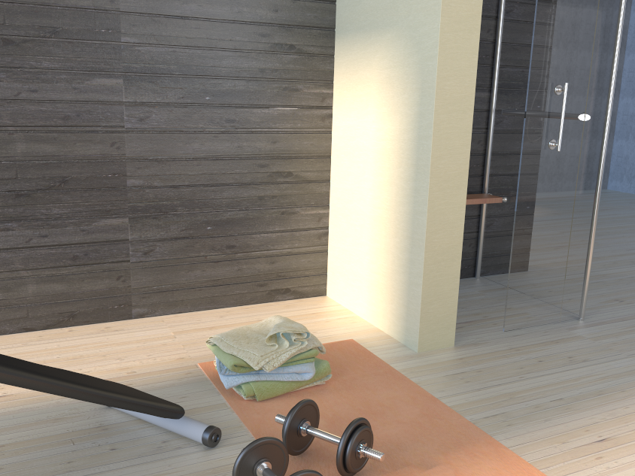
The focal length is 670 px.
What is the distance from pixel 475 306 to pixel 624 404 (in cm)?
117

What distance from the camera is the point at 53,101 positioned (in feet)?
9.40

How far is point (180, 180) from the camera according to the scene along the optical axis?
317cm

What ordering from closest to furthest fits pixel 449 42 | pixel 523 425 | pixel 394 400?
pixel 523 425, pixel 394 400, pixel 449 42

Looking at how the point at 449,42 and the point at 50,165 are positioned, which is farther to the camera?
the point at 50,165

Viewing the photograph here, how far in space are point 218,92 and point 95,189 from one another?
717 millimetres

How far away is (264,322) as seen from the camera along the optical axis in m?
2.73

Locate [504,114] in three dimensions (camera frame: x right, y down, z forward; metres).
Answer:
(1.04, -0.69, 3.72)

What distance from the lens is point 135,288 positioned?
3177 millimetres

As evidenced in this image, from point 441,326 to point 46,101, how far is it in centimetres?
194

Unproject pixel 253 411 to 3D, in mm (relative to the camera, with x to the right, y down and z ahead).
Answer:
(-224, 605, 2316)

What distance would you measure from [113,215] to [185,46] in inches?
32.8

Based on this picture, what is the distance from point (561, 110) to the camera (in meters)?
2.94

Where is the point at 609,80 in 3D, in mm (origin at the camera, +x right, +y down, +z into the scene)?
(1356, -733, 3079)

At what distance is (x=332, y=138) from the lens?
11.4ft

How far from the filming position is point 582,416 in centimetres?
234

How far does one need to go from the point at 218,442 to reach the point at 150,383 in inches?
21.3

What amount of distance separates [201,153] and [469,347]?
1.54 meters

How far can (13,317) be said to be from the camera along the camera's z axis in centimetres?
297

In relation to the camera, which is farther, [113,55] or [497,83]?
[497,83]

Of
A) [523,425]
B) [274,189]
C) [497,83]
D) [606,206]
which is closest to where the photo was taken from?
[523,425]

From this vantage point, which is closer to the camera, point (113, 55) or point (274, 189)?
point (113, 55)

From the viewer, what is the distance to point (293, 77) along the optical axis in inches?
130
